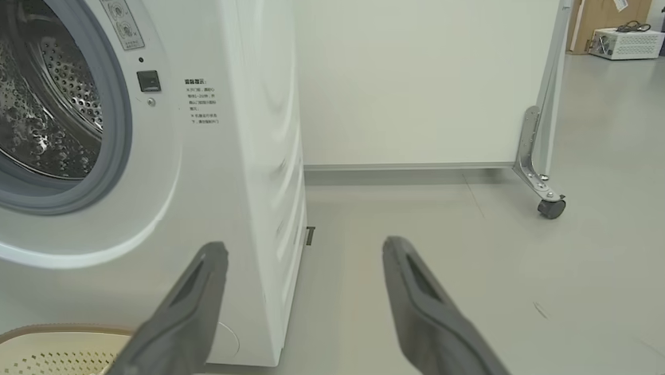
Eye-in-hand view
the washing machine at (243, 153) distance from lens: 432 millimetres
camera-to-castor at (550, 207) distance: 1000 millimetres
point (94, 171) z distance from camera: 462 millimetres
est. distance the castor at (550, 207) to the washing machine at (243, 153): 852 millimetres
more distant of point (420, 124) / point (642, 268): point (420, 124)
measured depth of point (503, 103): 1066 millimetres
